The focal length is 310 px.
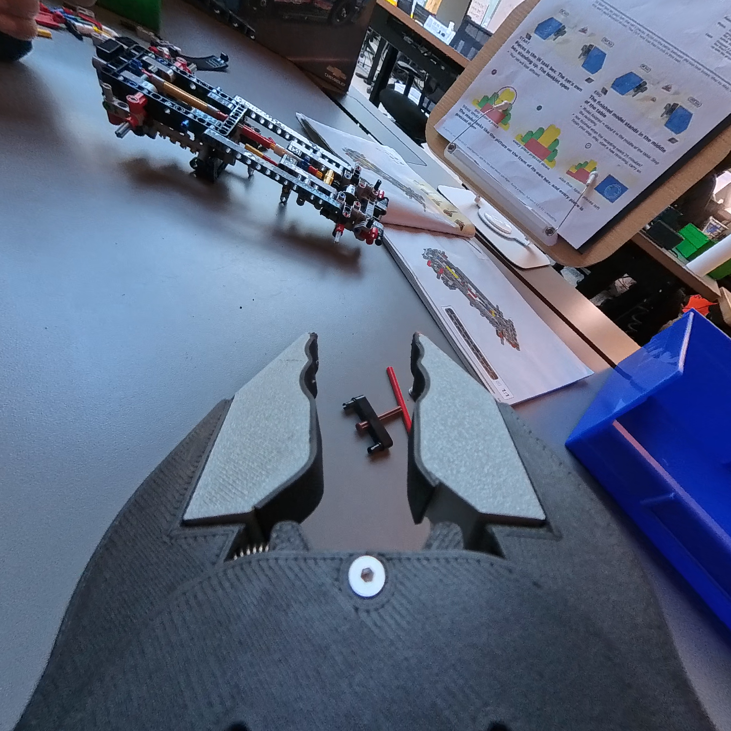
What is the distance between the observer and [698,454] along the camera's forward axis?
38.0 centimetres

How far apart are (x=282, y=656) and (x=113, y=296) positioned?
0.206 m

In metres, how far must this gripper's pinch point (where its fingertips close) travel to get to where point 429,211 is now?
0.332

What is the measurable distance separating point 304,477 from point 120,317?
6.59 inches

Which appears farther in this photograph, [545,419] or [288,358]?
[545,419]

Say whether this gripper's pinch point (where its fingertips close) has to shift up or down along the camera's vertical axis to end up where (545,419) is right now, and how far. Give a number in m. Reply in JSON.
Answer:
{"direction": "down", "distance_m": 0.065}

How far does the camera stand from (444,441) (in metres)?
0.079

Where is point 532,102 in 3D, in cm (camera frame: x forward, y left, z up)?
(42.9, -23.3, 36.7)

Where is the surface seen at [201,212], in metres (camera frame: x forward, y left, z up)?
(0.251, 0.134, 0.126)

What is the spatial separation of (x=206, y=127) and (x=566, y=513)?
0.327 metres

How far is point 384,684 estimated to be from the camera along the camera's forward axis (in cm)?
3.9

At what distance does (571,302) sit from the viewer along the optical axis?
52.0cm

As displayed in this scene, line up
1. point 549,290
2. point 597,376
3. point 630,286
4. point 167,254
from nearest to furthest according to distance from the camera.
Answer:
point 167,254 < point 597,376 < point 549,290 < point 630,286

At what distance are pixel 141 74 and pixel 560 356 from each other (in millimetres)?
477

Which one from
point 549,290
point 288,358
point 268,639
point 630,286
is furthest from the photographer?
point 630,286

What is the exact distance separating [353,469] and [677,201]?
2202mm

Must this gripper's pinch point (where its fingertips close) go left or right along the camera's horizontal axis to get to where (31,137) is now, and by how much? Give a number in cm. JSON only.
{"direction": "left", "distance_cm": 23.8}

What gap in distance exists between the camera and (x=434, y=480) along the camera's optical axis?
7.0 centimetres

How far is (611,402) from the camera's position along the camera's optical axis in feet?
0.894

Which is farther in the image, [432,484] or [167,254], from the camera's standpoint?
[167,254]

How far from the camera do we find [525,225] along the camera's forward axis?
43.6 centimetres

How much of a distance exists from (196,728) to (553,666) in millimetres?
45

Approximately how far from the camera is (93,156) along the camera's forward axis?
0.771 feet

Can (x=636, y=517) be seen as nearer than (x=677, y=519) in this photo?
No

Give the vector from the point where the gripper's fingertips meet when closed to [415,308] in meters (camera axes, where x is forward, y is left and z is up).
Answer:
(0.152, -0.050, 0.042)

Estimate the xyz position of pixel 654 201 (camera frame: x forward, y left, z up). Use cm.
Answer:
(39.3, -37.0, 21.0)

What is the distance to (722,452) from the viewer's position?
39.2 cm
